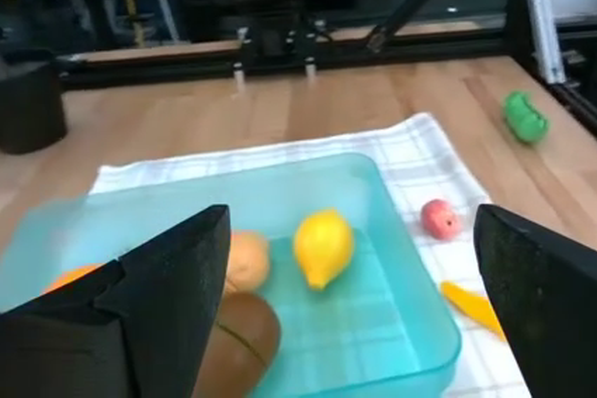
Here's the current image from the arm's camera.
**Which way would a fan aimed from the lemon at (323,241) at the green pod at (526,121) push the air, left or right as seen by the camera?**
right

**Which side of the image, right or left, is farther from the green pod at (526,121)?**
left

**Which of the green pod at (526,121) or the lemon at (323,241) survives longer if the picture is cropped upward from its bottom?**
the green pod

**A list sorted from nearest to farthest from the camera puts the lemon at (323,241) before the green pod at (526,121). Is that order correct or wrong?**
correct

